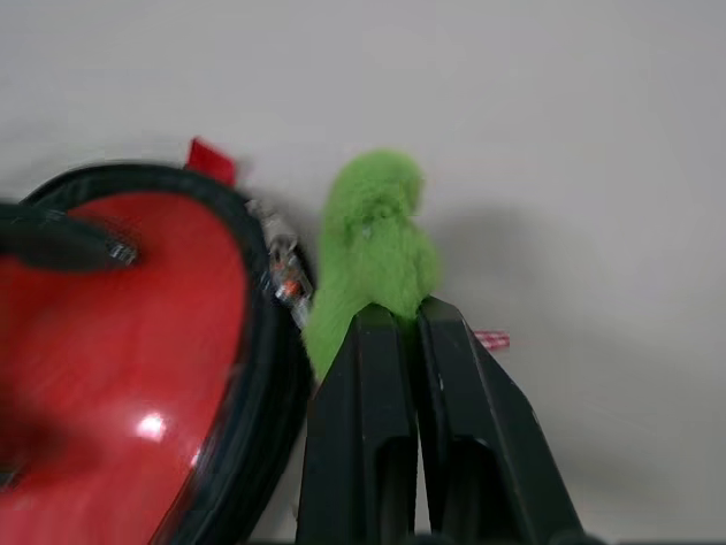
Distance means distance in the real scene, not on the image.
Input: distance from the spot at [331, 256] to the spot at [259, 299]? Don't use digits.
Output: two inches
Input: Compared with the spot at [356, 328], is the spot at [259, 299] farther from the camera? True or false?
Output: true
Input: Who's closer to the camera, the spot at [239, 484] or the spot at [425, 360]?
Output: the spot at [425, 360]
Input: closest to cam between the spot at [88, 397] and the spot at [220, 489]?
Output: the spot at [220, 489]
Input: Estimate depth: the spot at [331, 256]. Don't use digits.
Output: four inches
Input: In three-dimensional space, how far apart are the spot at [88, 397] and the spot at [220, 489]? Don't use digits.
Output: three inches
